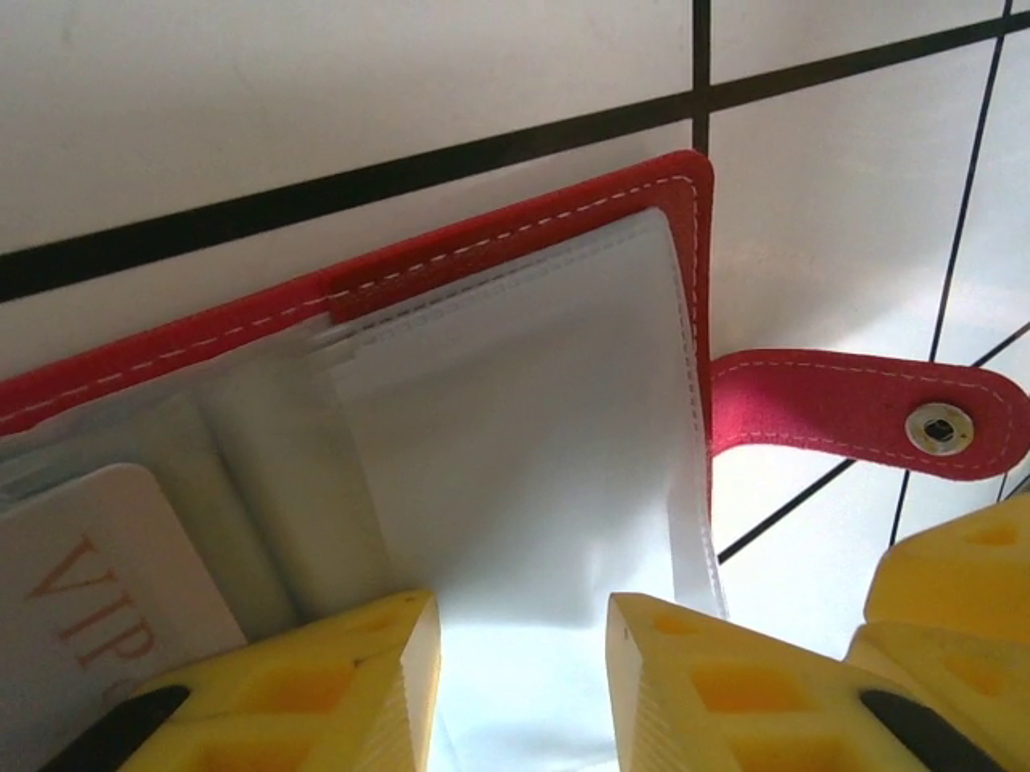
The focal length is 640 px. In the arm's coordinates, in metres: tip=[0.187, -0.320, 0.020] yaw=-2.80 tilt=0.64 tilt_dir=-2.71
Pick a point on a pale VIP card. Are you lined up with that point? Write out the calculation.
Pale VIP card: pixel (97, 595)
Spot straight below the gripper: (501, 602)
Gap right in the image ≈ -0.048 m
Gap up in the image ≈ 0.026 m
Image right, in the arm's axes = (cos(yaw), sin(yaw)) = (cos(-2.80), sin(-2.80)) = (-0.942, -0.335)
Image up, in the arm's axes = (-sin(yaw), cos(yaw)) = (0.335, -0.942)
Move = gap right × image right + gap up × image up = -0.048 × (-0.942, -0.335) + 0.026 × (0.335, -0.942) = (0.054, -0.008) m
Target = tip + move = (0.187, -0.320) + (0.054, -0.008) = (0.241, -0.328) m
Distance to move = √(0.054² + (-0.008)²) = 0.055 m
Lined up (within 0.02 m)? 0.055 ≥ 0.02, so no
